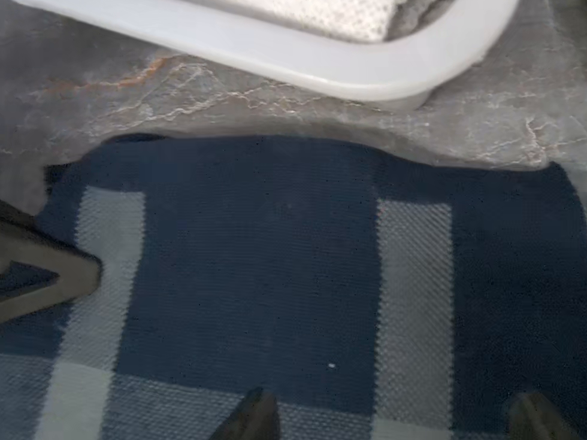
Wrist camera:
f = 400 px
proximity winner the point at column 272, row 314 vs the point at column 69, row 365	The point at column 272, row 314
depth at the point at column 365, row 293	17 cm
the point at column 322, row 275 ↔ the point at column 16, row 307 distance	14 cm
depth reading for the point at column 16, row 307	21 cm
